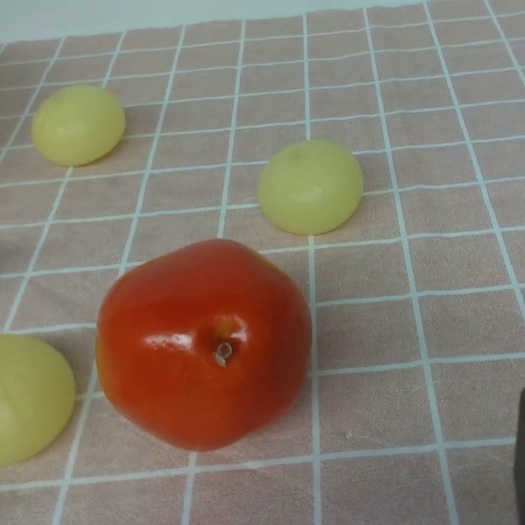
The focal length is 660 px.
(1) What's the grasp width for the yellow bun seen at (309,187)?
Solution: 5.3 centimetres
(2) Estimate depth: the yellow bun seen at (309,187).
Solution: 32.0 centimetres
